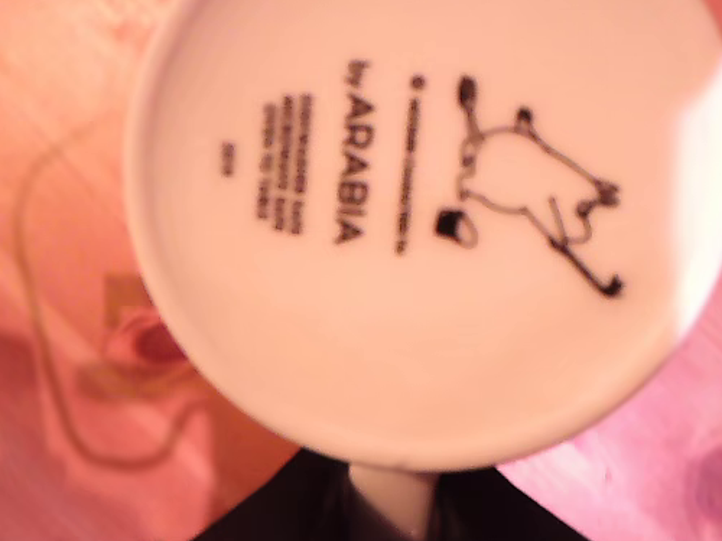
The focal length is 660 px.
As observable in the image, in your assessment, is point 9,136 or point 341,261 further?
point 9,136

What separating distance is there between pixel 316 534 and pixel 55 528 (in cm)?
20.4

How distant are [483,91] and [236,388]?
4.4cm

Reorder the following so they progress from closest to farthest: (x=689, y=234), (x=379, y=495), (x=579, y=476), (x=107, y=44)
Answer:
1. (x=689, y=234)
2. (x=379, y=495)
3. (x=579, y=476)
4. (x=107, y=44)

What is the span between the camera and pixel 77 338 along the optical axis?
245 mm

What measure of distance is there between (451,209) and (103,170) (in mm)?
199

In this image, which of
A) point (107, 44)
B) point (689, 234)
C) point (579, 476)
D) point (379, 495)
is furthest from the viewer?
point (107, 44)

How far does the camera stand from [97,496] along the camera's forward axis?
244 mm

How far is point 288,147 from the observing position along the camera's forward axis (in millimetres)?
77

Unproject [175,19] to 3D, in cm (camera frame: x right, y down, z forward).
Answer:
(-2.1, -2.9, 7.7)

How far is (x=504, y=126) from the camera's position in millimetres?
74

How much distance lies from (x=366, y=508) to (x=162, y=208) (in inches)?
2.08

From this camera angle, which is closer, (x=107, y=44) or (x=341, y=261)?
(x=341, y=261)

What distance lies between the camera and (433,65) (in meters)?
0.075

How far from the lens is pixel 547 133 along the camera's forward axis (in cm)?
7.3

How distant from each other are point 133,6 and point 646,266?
223mm

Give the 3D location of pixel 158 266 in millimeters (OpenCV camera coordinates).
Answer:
(-24, 0, 78)

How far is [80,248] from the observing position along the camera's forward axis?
244mm

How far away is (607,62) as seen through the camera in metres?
0.072

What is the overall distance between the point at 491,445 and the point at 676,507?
6.85 inches

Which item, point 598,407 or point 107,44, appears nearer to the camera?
point 598,407

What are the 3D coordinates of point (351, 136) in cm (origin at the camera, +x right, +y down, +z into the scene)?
(-0.1, -1.6, 7.6)

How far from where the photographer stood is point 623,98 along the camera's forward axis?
72mm
